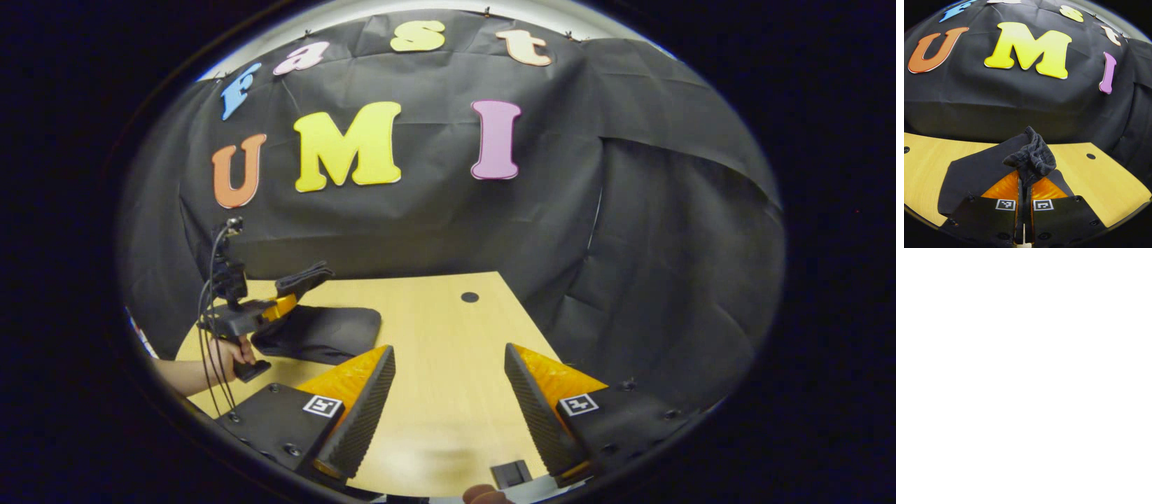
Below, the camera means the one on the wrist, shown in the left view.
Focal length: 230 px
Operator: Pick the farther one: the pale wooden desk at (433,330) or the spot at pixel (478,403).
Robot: The pale wooden desk at (433,330)
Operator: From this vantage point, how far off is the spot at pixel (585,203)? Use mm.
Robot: 739 mm
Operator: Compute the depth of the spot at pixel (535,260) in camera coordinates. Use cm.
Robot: 83.3 cm
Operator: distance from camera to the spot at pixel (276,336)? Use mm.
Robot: 412 mm
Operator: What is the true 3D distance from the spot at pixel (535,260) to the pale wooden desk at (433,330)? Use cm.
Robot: 51.7 cm
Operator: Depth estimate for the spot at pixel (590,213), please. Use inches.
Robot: 29.7 in
